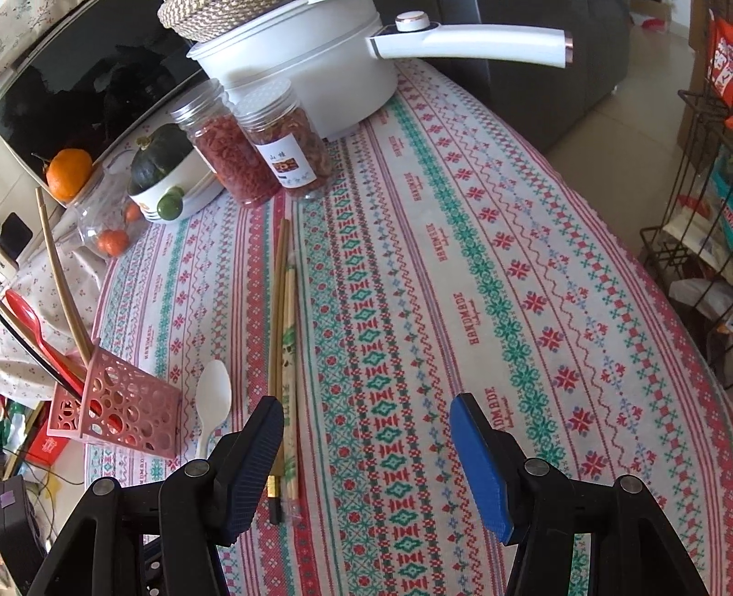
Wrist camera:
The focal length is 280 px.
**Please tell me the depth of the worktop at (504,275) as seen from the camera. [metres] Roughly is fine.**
Approximately 0.23 m.

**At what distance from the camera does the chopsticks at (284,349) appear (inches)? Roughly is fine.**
I'd say 10 in.

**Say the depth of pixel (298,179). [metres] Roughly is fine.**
Pixel (298,179) sits about 0.31 m away.

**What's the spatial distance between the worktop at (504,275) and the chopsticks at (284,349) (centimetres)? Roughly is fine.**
About 17 cm, straight-line.

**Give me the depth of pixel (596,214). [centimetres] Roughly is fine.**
Somewhere near 23 cm.

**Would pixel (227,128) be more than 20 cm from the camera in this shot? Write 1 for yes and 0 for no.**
1

